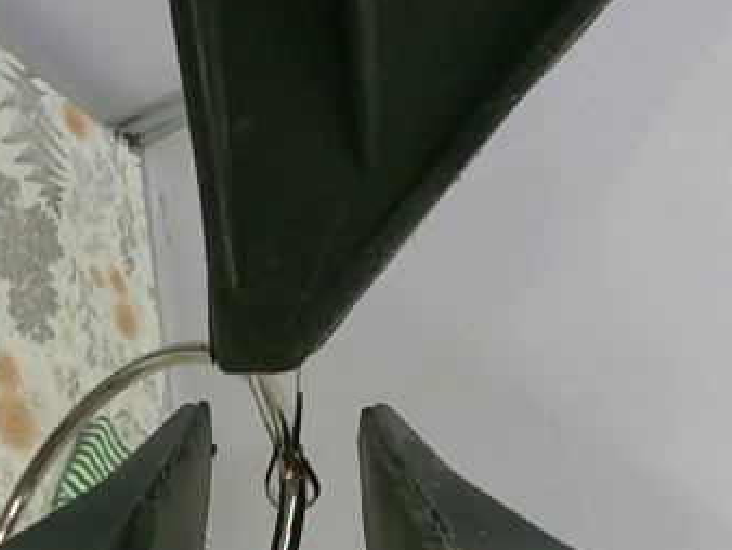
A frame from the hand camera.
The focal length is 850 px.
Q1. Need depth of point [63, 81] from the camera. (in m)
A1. Maybe 0.867 metres.

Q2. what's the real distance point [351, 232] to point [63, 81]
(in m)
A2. About 0.833 metres, straight-line.

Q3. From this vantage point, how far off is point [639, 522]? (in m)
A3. Its depth is about 0.697 metres.

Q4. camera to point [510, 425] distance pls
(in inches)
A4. Close to 29.8 inches.

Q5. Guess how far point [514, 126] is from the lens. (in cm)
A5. I'd say 85.5 centimetres.

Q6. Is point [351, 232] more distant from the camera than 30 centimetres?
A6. No.

